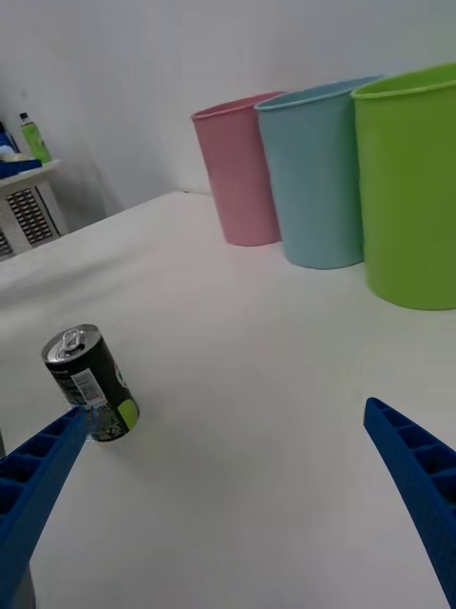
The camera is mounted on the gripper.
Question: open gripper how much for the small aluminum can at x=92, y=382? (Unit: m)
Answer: 0.050 m

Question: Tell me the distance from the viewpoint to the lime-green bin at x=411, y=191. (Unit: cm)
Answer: 35.1 cm

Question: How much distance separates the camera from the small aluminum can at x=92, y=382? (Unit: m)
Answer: 0.319 m

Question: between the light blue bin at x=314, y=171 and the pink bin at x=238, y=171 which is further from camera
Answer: the pink bin

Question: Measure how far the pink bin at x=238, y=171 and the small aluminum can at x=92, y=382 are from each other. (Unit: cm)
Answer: 41.4 cm

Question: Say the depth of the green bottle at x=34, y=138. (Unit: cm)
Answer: 160.2 cm

